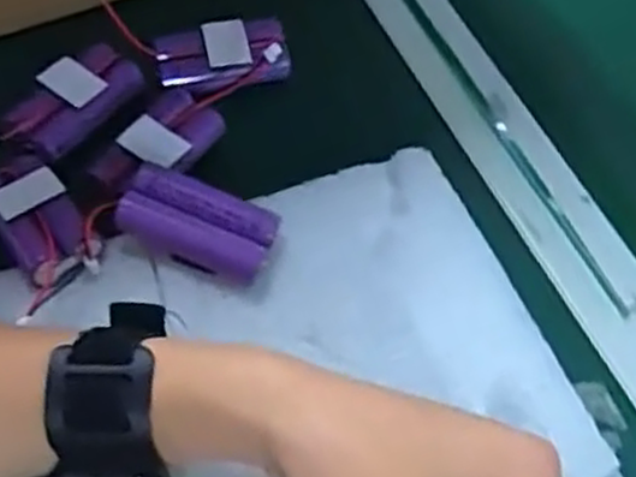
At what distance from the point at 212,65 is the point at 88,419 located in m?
0.226

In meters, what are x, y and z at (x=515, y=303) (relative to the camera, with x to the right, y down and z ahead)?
(0.081, 0.028, 0.393)

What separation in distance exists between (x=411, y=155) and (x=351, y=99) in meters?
0.138

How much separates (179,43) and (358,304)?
167 millimetres

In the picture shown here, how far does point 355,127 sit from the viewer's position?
0.572 metres

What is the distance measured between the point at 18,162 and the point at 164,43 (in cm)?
9.7

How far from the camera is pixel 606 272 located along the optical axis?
1.369 ft

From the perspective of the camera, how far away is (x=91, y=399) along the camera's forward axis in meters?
0.285

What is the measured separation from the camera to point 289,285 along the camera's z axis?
1.284ft

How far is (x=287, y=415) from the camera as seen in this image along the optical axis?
0.275m

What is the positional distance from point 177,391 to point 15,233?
139 millimetres

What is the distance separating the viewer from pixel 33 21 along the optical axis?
0.474 metres

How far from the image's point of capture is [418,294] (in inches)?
15.61

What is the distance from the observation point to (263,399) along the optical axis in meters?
0.277

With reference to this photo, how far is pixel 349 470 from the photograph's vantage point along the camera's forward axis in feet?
0.873

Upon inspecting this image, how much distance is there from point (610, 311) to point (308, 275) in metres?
0.133

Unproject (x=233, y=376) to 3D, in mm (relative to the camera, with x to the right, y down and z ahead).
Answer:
(-28, 44, 284)

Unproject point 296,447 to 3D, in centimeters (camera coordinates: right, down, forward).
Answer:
(-0.7, 6.3, 27.0)
